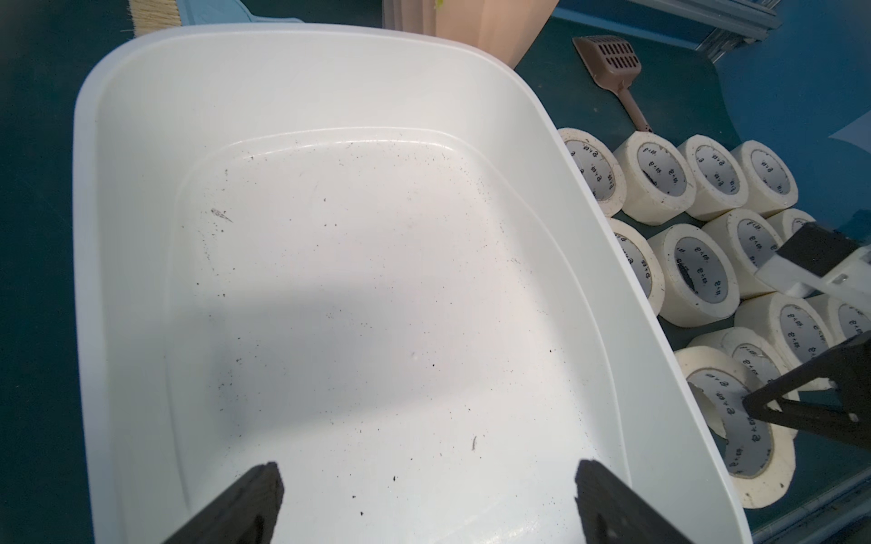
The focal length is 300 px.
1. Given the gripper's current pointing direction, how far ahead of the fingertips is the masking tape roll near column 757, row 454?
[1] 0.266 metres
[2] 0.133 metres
2
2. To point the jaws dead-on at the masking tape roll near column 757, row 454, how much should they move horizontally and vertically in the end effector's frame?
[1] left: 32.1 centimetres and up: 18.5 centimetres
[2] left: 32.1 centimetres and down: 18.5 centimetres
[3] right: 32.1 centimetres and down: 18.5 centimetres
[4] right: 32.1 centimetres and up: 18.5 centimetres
3
